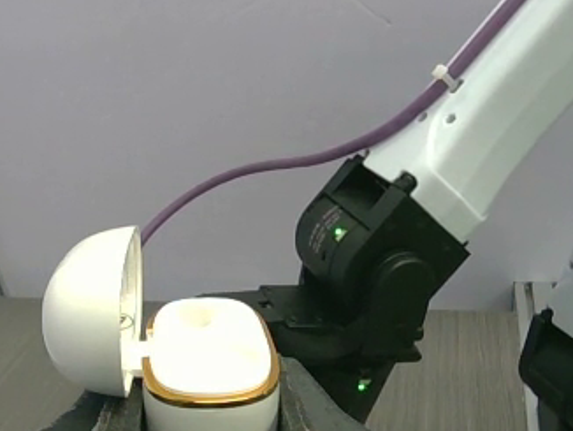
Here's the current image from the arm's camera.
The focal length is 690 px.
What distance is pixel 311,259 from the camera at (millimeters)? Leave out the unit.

380

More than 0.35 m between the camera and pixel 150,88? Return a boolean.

true

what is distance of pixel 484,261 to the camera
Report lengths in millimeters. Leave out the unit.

824

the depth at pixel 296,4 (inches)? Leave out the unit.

29.3

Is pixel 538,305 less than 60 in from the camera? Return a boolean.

true

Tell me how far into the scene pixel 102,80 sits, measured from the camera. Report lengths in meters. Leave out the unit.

0.824

